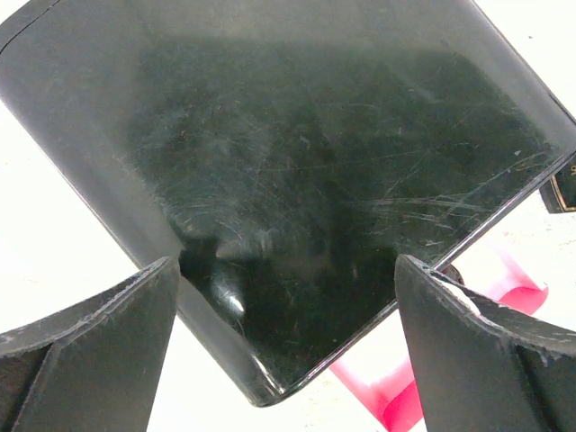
| which farther the point at <169, 160> vs the point at <568, 283> | point at <568, 283> |
| far object the point at <422, 228> vs the point at <476, 266> | point at <476, 266> |
| the point at <169, 160> / the point at <422, 228> distance (centimeters) | 10.2 |
